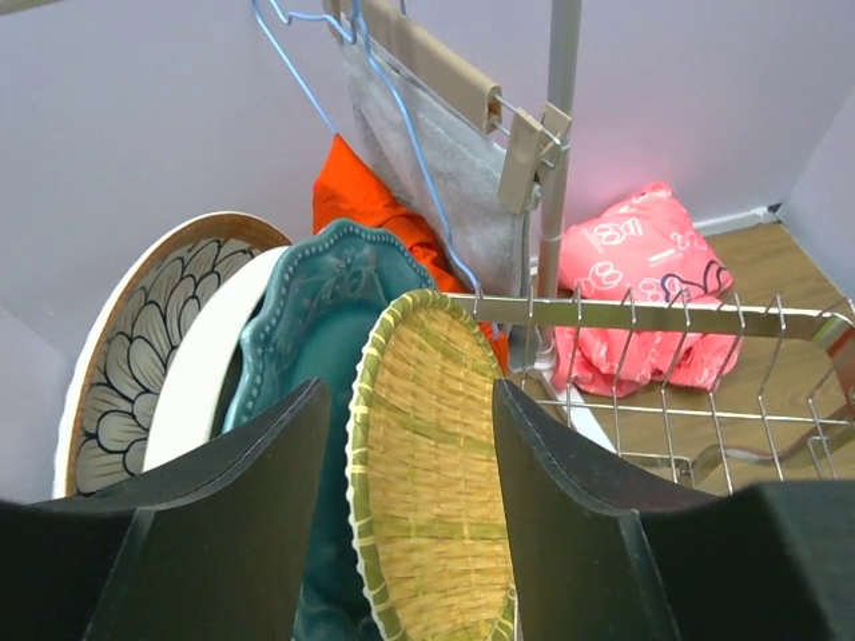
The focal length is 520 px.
> In an upside-down mirrored copy of this picture, flipped only top to bottom, which half holds the part of the white plate at (185, 414): left or right?
left
> Which way should the white plate at (185, 414) slide to reach the farther side edge of the photo, right or left?
right
